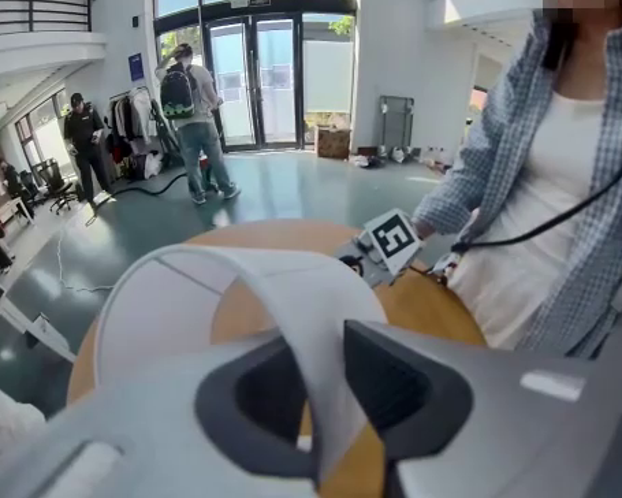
Prompt: Pixel x=161, y=240 is how far from the camera? Report lengths in feet.
Response: Around 5.4 ft.

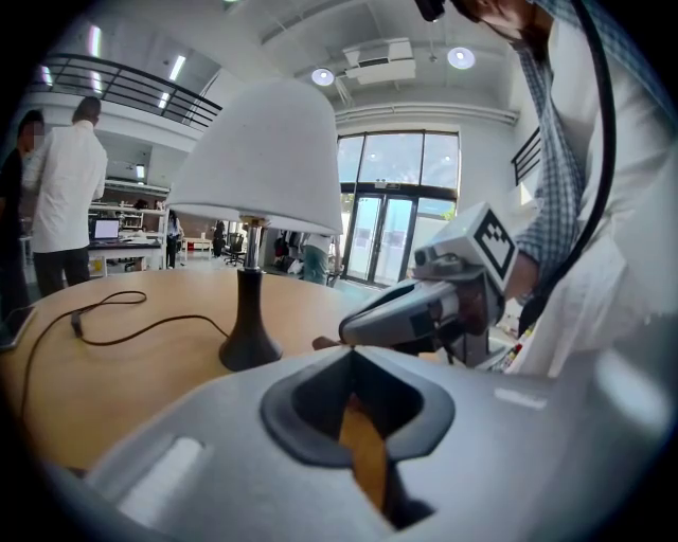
Prompt: Pixel x=396, y=331 is how far from the camera? Report lengths in feet.
Response: Around 0.4 ft.

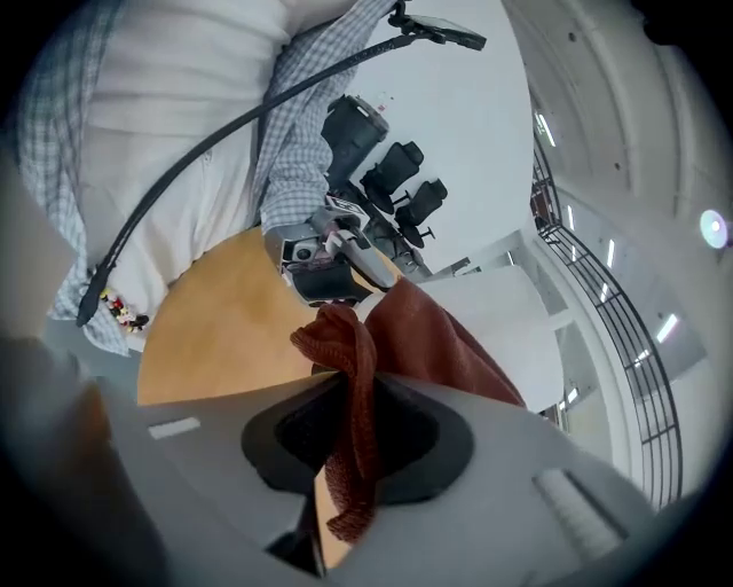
Prompt: Pixel x=428, y=175 is how far from the camera? Report lengths in feet.
Response: Around 6.3 ft.

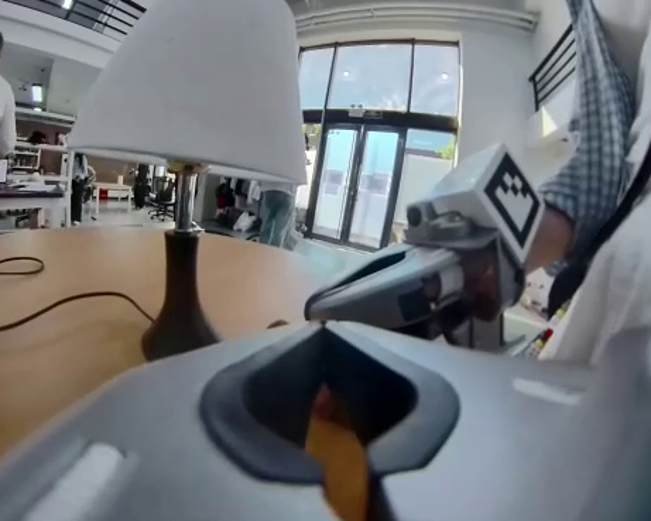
Prompt: Pixel x=407, y=308 is how far from the camera? Report lengths in feet.
Response: Around 0.4 ft.

